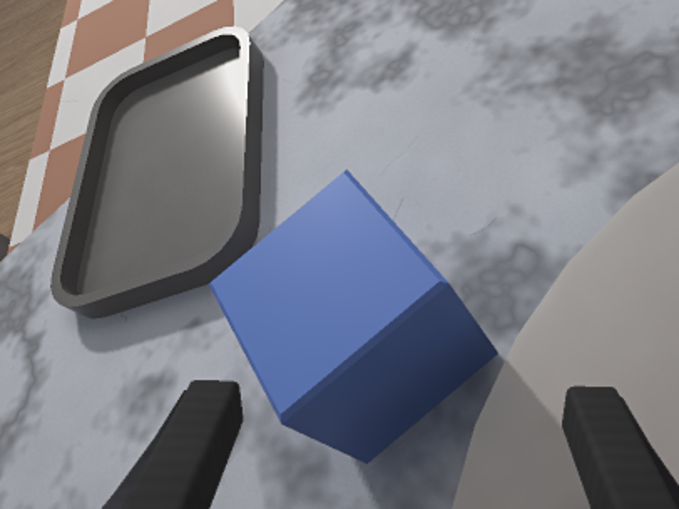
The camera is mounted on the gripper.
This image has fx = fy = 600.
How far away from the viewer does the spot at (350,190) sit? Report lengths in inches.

6

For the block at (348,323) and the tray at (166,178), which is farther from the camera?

tray

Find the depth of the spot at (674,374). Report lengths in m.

0.12

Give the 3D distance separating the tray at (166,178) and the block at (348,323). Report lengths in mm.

149

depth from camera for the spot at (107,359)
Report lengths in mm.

219

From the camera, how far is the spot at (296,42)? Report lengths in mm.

260

